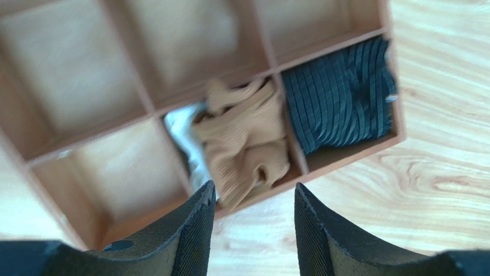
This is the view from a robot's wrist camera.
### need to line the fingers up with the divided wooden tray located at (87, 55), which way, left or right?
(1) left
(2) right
(1)

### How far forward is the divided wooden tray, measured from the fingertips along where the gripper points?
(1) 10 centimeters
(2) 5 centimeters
(1)

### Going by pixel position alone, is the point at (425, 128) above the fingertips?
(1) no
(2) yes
(2)

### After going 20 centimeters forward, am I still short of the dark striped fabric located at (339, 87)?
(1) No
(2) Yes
(1)

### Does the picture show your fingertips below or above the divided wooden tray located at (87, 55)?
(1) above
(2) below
(2)

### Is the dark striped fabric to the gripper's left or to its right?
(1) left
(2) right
(2)

